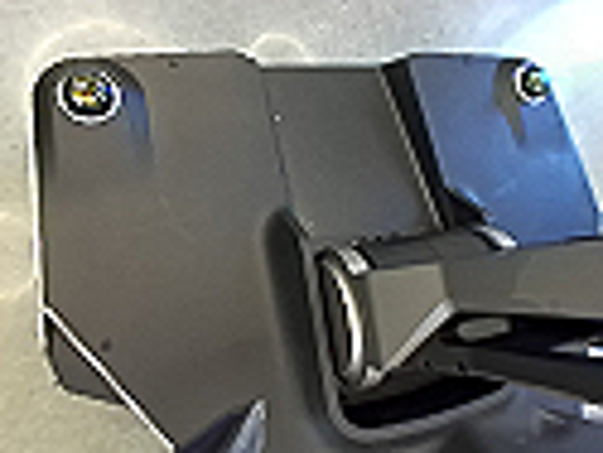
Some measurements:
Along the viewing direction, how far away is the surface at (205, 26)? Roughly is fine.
80cm

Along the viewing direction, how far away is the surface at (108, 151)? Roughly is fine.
43cm

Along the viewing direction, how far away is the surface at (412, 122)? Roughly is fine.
55cm

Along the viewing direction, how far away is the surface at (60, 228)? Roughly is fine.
40cm

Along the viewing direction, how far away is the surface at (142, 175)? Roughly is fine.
43cm

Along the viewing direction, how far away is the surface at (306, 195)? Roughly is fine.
49cm

